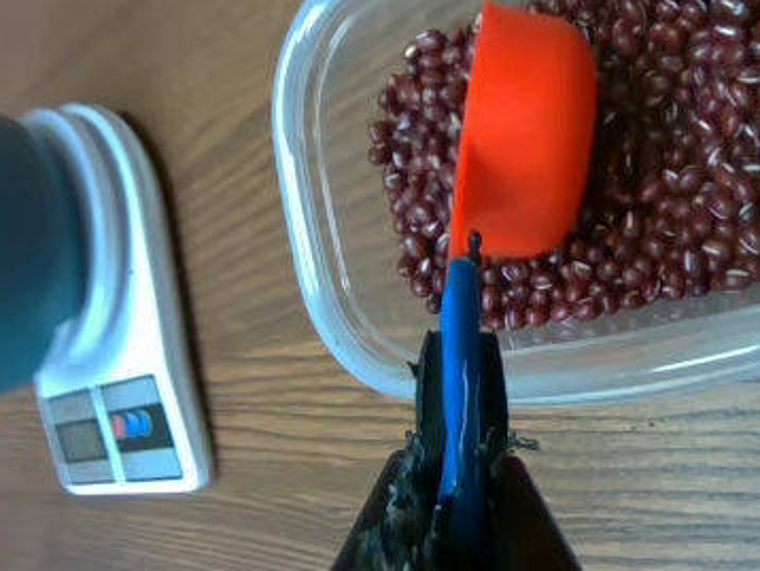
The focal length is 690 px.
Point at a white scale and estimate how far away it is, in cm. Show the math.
Location: (117, 398)
Edge pixels: (64, 107), (137, 493)
Apparent size = sqrt((137 - 64)^2 + (493 - 107)^2) = 393 px
Physical size: about 21.2 cm
Depth = focal length * physical size / apparent size = 690 * 21.2 / 393 = 37.2 cm
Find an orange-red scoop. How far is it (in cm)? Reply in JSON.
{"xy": [533, 71], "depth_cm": 15.1}
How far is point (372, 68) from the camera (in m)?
0.20
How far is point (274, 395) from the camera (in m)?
0.32
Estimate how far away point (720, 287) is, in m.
0.16
